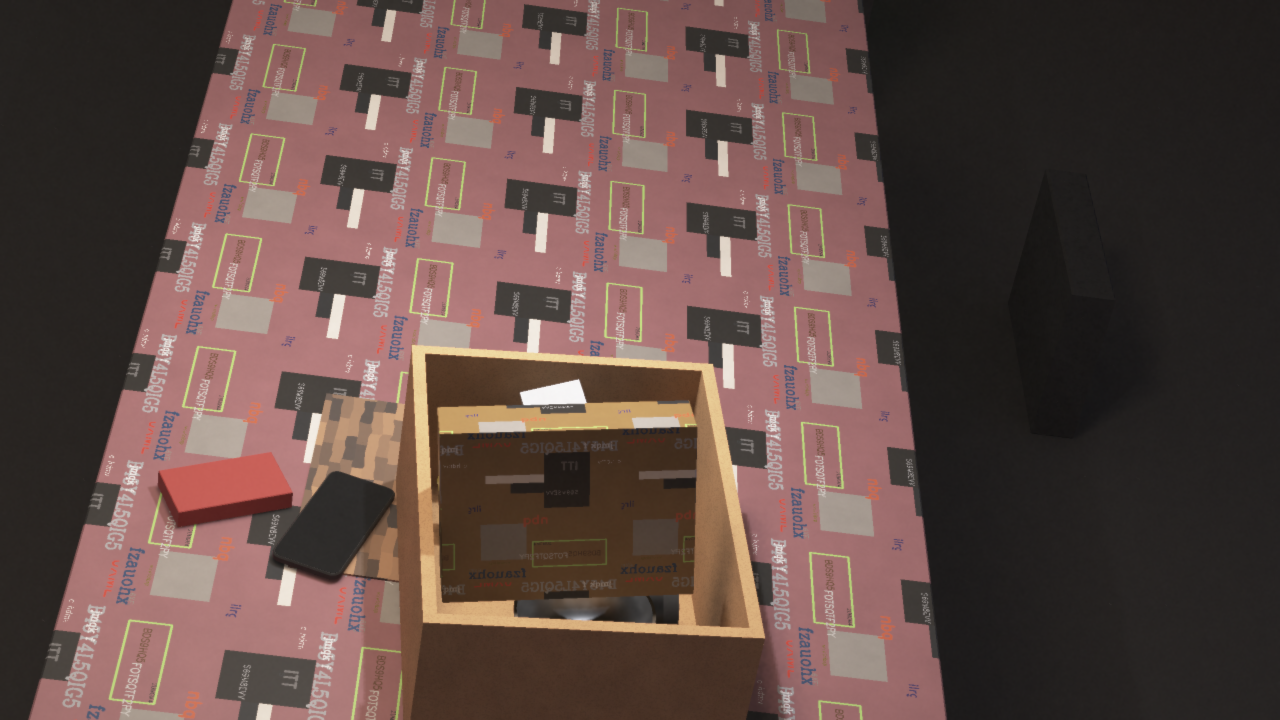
Distance of the box located at (224,489) from the lens in cm? Round it.
Answer: 260
What is the depth value of the phone located at (333,525) in cm? Round it.
Answer: 260
how much deeper in the frame is the spot at pixel (975,23) than the spot at pixel (766,522)
Use cm. Round it.
Answer: 295
Tell me how far it is between the box located at (224,489) and the phone located at (333,525). Use cm. Round it.
Answer: 11
What is the Euclidean distance between the spot at pixel (975,23) and the spot at pixel (766,522) in cm? Round it.
Answer: 314
From where the camera sits, does the spot at pixel (805,140) lie nearer than the spot at pixel (1186,440)? Return a boolean.
Answer: True
Given the spot at pixel (571,670) and the spot at pixel (459,201), return the one closer to the camera.
Answer: spot at pixel (571,670)
please estimate depth for the spot at pixel (601,71)
Use cm. Round it.
Answer: 341
